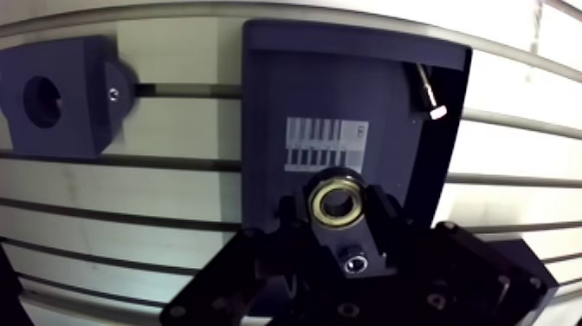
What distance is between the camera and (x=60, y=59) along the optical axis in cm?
15.7

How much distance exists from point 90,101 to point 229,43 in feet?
0.29

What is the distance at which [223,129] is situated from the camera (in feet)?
0.68

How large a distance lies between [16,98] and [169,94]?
0.11 meters

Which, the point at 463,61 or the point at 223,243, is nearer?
the point at 463,61

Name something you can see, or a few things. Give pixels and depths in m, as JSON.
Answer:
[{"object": "striped label", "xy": [326, 143], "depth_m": 0.203}, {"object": "small bolt", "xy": [427, 94], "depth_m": 0.178}]

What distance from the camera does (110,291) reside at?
0.28m

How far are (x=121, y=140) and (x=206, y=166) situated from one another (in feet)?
0.20

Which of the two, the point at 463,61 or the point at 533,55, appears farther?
the point at 533,55

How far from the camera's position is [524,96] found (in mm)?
194

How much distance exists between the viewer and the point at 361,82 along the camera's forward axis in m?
0.19

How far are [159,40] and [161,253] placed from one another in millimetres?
164

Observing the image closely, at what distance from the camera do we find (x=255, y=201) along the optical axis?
0.714 ft

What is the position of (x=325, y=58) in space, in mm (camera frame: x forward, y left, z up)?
(181, -27, 61)

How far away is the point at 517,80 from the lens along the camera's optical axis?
18.9cm

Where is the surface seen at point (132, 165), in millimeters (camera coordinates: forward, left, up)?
(219, 102, 1)

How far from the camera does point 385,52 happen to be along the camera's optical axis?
0.16 meters
